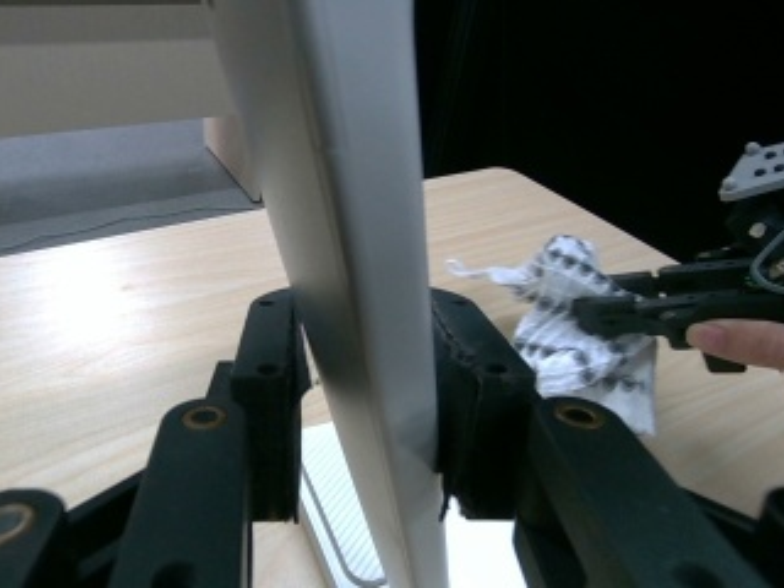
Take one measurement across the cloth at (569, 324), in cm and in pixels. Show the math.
Actual span ≈ 13.6 cm
Edge pixels: (526, 266), (649, 434)
Apparent span = √((649 − 526)² + (434 − 266)²) = 208 px
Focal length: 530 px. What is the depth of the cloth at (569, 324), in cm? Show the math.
Depth = focal length × actual span ÷ apparent span = 530 × 13.6 ÷ 208 = 34.7 cm
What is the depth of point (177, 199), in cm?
193.6
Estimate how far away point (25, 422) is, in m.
0.326
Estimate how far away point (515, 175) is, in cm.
67.9
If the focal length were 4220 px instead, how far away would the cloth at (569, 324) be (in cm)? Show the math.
Depth = focal length × actual span ÷ apparent span = 4220 × 13.6 ÷ 208 = 275.9 cm
